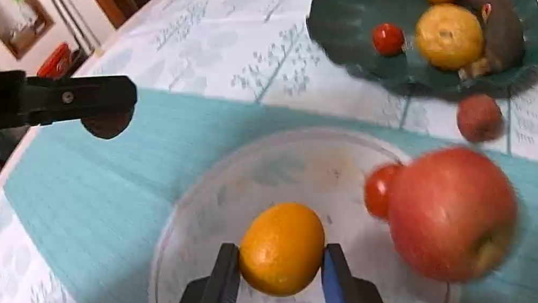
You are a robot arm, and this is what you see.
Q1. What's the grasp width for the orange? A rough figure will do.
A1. 0.03 m

